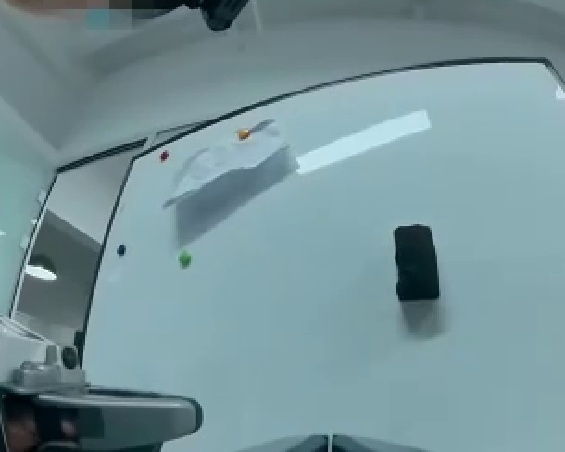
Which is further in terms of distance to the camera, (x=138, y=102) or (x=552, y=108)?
(x=138, y=102)

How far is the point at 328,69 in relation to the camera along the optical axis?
1.637 meters

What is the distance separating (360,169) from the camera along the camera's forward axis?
0.537 meters

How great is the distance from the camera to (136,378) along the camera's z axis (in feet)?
1.608

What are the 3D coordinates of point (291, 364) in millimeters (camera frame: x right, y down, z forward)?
(10, 201, 376)

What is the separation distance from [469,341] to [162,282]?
59.8 centimetres

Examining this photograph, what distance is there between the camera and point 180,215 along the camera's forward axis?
699mm

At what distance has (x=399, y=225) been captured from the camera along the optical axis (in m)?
0.434

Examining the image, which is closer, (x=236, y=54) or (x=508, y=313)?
(x=508, y=313)

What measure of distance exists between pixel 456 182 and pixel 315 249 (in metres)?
0.271

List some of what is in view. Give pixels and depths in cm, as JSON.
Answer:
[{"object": "eraser", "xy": [414, 265], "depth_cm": 34.7}]

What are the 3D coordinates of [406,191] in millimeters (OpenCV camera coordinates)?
(211, -66, 464)

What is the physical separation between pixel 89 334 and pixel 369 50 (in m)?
1.997

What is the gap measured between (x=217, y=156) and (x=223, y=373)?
1.800 ft

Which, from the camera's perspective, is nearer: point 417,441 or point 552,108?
point 417,441

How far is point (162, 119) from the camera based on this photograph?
193.3cm

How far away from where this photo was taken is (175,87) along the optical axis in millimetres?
2160

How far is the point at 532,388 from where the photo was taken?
0.724 ft
